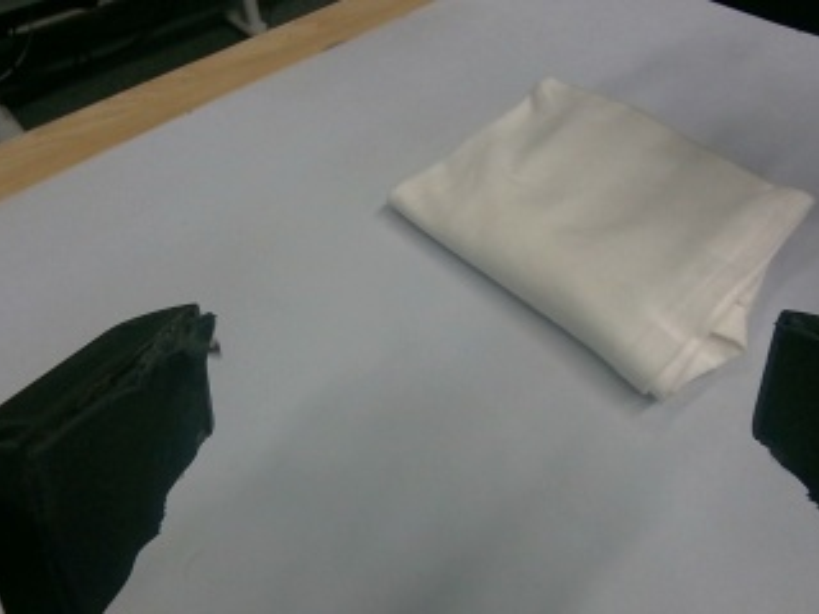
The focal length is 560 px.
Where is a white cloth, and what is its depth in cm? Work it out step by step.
Position in the image: (623, 228)
Opposite edges: (451, 156), (751, 306)
Size in pixels = sqrt((751 - 451)**2 + (306 - 156)**2) = 335 px
Real size ~ 16.9 cm
Distance from the camera = focal length * real size / size in pixels = 560 * 16.9 / 335 = 28.3 cm
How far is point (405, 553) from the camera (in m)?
0.20
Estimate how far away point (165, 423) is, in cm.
7.3
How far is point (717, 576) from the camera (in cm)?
19.7
